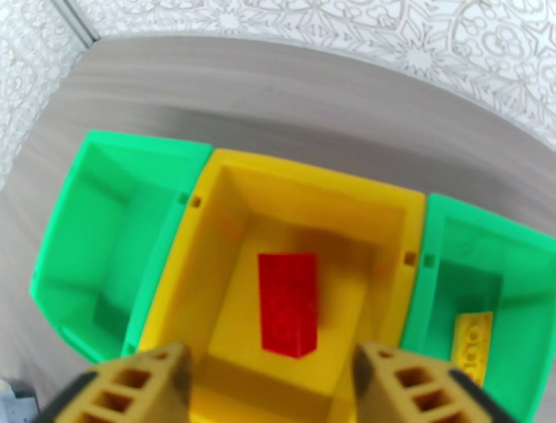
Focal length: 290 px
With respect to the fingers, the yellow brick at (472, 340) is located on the right.
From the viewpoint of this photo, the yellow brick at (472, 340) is 6.2 inches away.
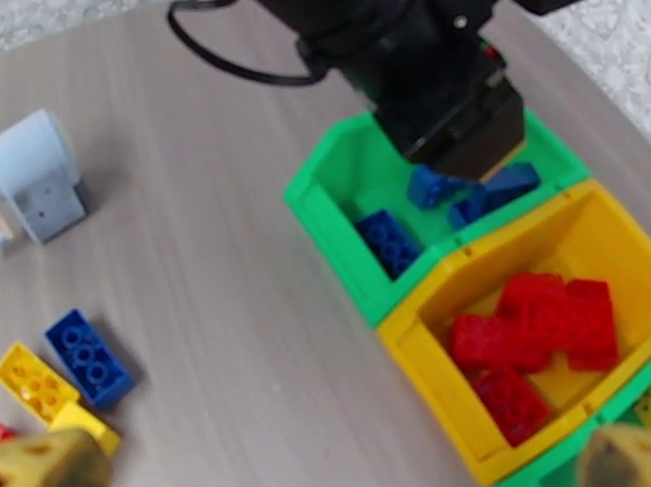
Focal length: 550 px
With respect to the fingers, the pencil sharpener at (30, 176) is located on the left.
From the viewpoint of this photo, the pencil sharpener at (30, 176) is 13.0 inches away.
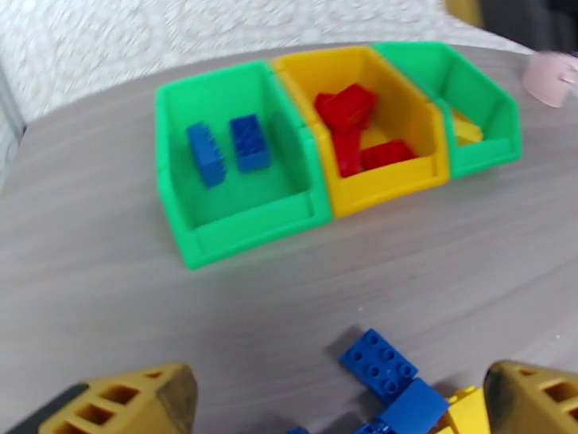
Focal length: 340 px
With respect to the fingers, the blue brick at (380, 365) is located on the right.
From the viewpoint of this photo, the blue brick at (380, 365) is 8.3 inches away.
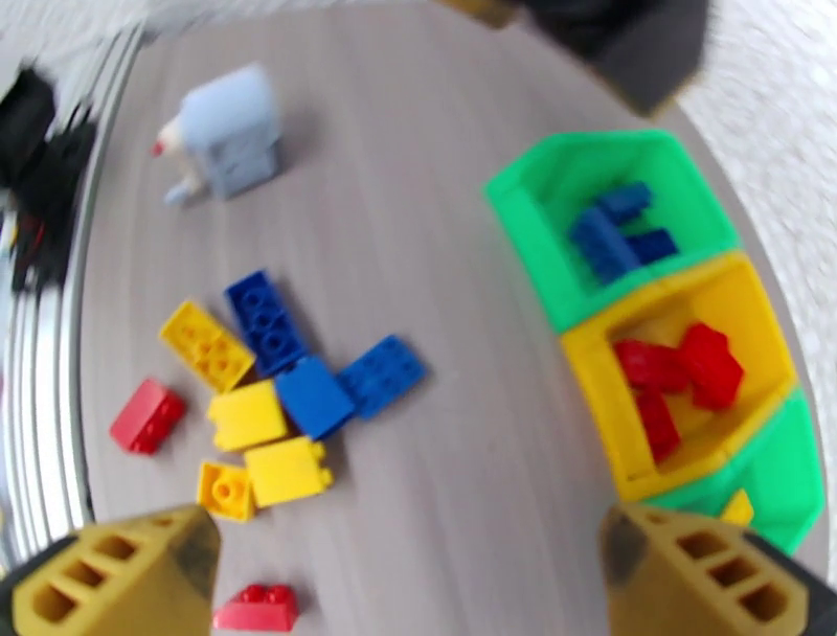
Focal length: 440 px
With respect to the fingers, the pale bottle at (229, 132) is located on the left.
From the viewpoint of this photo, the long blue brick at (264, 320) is 10.4 inches away.
